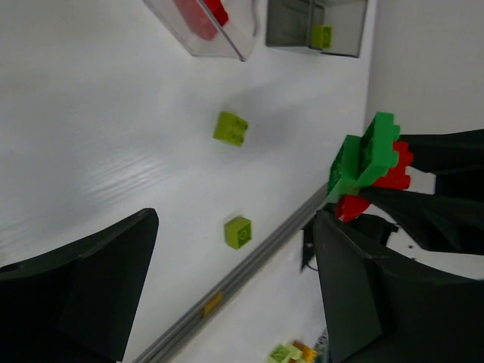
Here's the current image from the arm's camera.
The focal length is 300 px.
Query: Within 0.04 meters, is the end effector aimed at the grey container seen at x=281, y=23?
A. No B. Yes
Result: A
